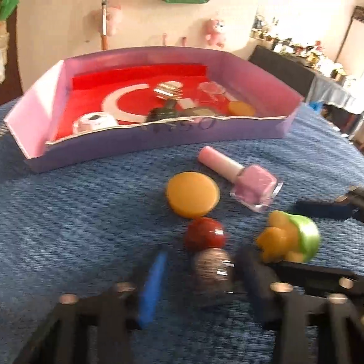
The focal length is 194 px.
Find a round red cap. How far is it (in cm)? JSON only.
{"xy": [205, 236], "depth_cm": 11.4}
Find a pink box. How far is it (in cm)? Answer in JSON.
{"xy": [152, 141], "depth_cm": 17.2}
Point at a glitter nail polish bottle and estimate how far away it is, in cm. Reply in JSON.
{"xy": [211, 273], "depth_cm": 9.9}
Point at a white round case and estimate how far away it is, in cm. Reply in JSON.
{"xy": [94, 120], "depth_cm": 15.3}
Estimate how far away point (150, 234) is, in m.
0.131
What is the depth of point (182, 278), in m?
0.117
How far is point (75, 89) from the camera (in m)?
0.243
